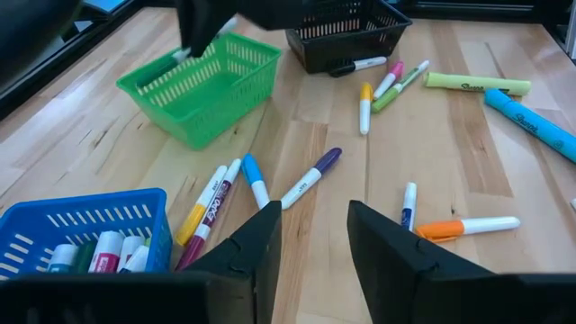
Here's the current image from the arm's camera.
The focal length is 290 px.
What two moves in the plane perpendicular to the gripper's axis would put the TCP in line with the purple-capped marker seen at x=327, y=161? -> 0.03 meters right, then 0.04 meters down
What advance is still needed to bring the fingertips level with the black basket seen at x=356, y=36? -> 0.31 meters
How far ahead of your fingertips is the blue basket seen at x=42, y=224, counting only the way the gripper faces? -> 0.09 meters
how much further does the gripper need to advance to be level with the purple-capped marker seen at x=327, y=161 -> 0.17 meters
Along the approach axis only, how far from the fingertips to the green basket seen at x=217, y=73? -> 0.32 meters
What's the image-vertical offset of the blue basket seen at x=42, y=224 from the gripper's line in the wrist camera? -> 0.06 meters down
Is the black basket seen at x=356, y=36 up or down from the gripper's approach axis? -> up
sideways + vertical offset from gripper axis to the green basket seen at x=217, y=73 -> 0.11 meters left, then 0.04 meters up
